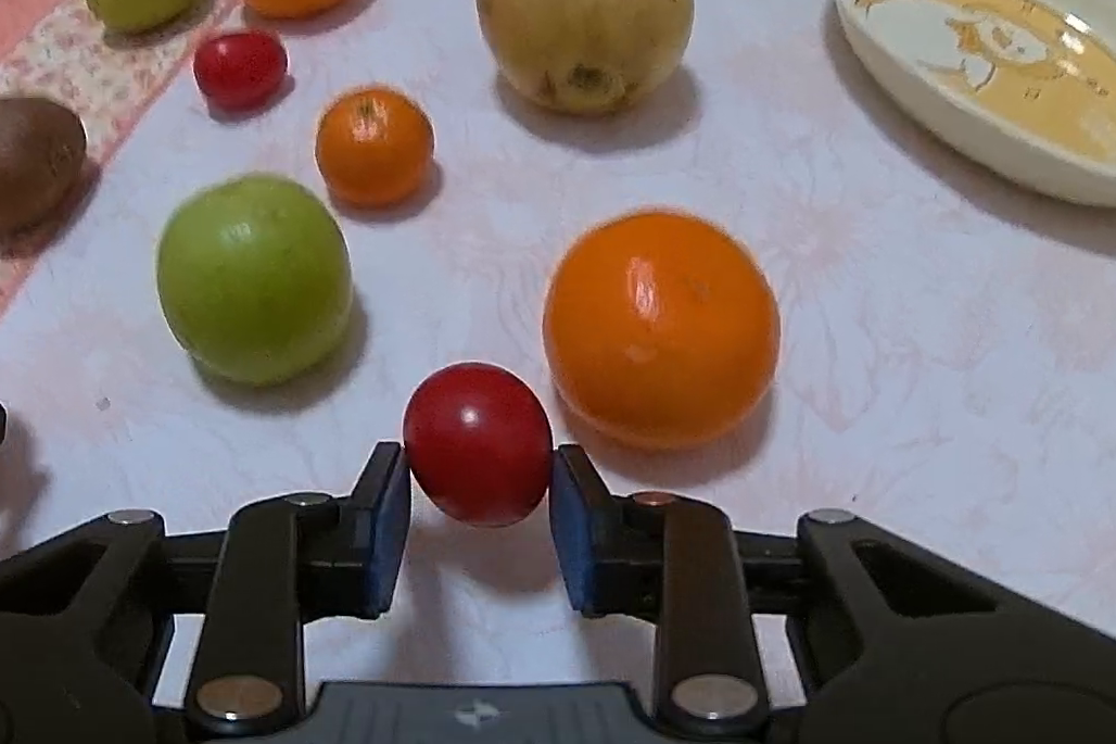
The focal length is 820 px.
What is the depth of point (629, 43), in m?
0.24
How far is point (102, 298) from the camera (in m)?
0.24
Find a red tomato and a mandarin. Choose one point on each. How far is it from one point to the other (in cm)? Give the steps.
Red tomato: at (477, 438), depth ≈ 13.4 cm
Mandarin: at (658, 325), depth ≈ 17.4 cm
Gap across the image ≈ 4.3 cm
Depth gap = 17.4 - 13.4 = 4.0 cm
Distance = √(gap across the image² + depth gap²) = √(4.3² + 4.0²) = 5.9 cm
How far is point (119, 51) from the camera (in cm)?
33.0
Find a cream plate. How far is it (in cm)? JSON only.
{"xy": [990, 36], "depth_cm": 30.9}
